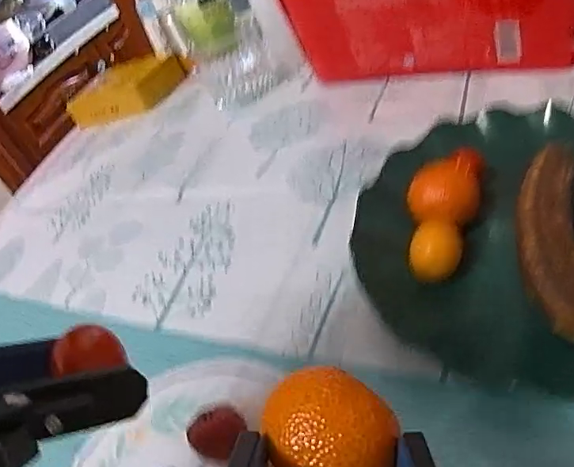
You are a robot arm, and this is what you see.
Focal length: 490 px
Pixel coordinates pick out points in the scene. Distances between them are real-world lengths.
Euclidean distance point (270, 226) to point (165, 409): 15.9 cm
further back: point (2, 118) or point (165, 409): Point (2, 118)
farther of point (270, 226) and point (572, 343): Point (270, 226)
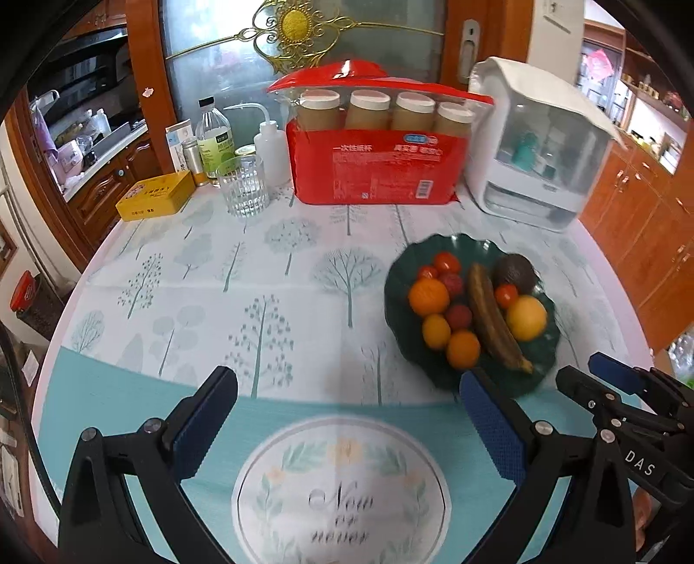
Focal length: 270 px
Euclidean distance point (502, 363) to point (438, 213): 28.7 cm
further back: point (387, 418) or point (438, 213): Point (438, 213)
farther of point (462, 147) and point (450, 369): Point (462, 147)
